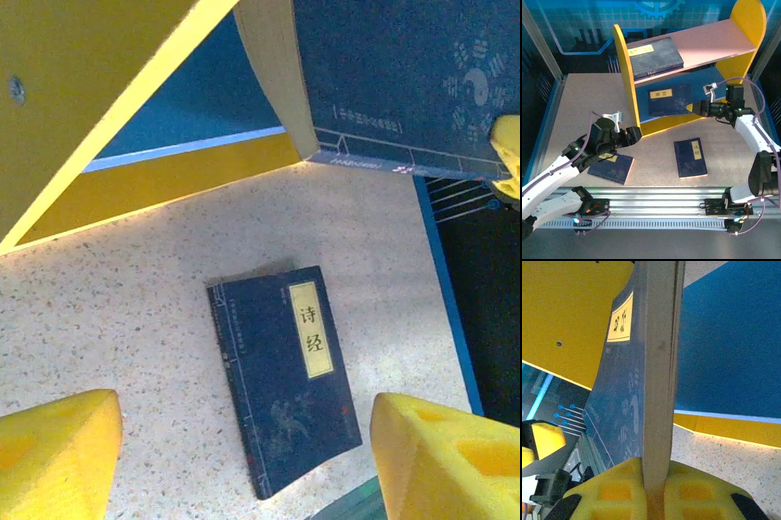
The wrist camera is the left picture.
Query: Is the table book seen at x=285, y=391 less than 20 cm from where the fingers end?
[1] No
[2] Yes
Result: [1] No
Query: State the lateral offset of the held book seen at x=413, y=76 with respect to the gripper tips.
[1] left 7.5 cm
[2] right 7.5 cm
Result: [2] right 7.5 cm
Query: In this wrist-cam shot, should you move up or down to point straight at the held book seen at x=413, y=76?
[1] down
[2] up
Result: [2] up
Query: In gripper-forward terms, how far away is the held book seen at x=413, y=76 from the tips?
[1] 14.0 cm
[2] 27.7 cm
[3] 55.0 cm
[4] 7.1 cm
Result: [1] 14.0 cm
